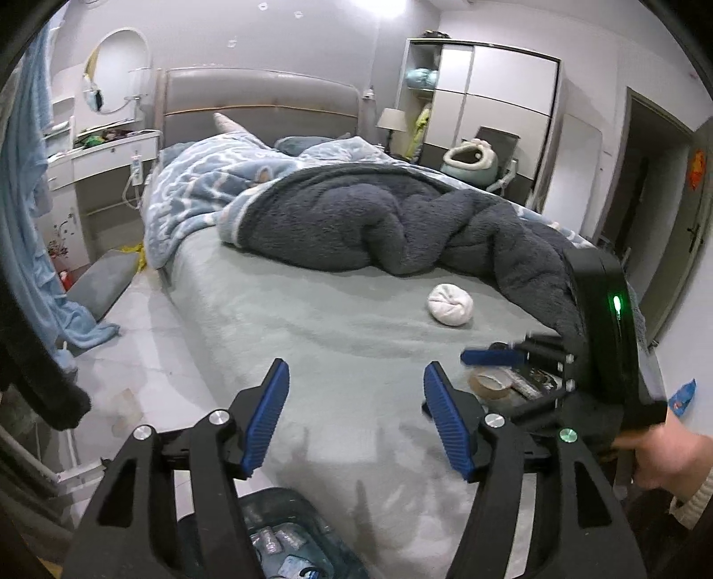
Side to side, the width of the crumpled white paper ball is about 7.4 cm.
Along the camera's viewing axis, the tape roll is 27.4 cm out.
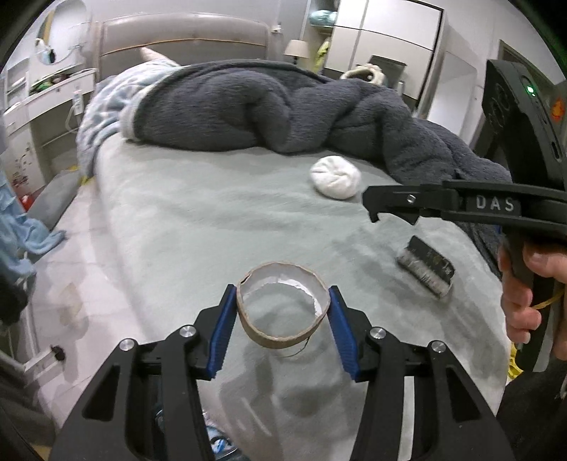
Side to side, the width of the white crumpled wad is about 7.0 cm.
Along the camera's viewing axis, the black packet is 19.3 cm out.
